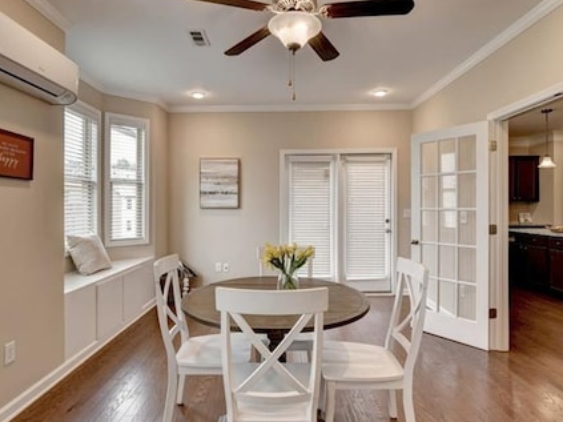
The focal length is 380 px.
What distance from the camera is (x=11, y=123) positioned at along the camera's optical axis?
2.21 meters

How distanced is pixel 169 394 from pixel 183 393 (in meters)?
0.52

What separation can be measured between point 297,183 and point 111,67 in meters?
2.65

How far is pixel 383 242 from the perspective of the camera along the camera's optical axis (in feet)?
17.2

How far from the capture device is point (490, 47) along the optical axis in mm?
3214

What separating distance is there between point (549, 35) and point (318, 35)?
5.25 feet

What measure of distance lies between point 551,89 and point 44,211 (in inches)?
136

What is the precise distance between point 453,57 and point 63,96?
3.22m

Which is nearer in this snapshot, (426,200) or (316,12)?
(316,12)

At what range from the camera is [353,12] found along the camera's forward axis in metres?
1.97

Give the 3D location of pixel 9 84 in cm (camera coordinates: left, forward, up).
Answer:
(159, 215, 74)

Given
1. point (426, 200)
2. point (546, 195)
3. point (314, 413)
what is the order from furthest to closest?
1. point (546, 195)
2. point (426, 200)
3. point (314, 413)

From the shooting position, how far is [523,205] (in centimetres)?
714

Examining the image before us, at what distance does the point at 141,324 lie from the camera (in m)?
3.95

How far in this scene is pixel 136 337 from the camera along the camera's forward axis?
3579 millimetres

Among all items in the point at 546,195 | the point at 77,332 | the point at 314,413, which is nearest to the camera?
the point at 314,413

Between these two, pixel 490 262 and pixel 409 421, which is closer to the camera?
pixel 409 421

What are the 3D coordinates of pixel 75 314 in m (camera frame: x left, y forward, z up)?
(1.60, 2.92, -0.80)

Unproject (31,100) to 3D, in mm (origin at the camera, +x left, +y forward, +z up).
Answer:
(1606, 2371, 709)

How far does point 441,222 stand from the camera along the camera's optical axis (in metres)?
3.80

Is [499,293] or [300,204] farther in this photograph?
[300,204]

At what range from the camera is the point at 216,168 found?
505cm

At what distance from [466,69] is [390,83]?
0.78 m
